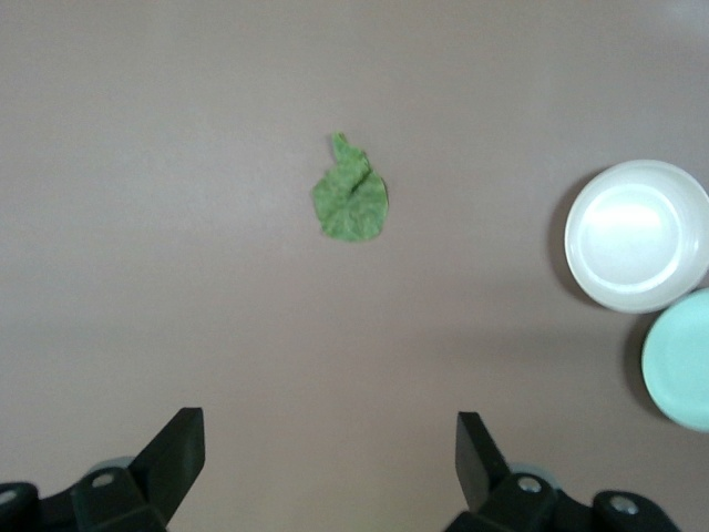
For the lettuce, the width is 101 mm.
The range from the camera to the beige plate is 579 mm.
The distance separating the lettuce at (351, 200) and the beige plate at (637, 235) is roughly 392 mm.
